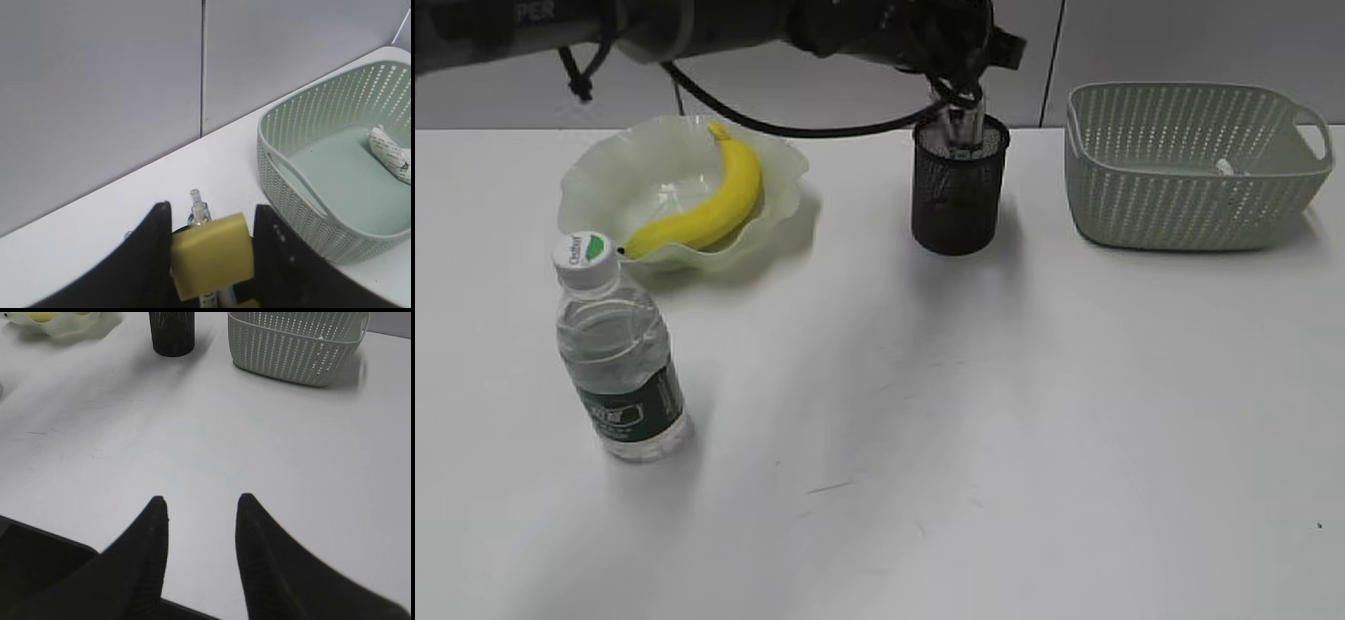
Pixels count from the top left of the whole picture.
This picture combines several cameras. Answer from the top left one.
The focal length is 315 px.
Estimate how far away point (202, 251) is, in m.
0.12
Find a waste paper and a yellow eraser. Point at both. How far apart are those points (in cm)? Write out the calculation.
Waste paper: at (388, 148), depth ~ 34.9 cm
Yellow eraser: at (211, 256), depth ~ 11.8 cm
Gap across the image ~ 20.2 cm
Depth gap = 34.9 - 11.8 = 23.1 cm
Total distance = sqrt(gap across the image**2 + depth gap**2) = sqrt(20.2**2 + 23.1**2) = 30.7 cm
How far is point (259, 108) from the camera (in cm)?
43.9
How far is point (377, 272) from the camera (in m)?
0.29
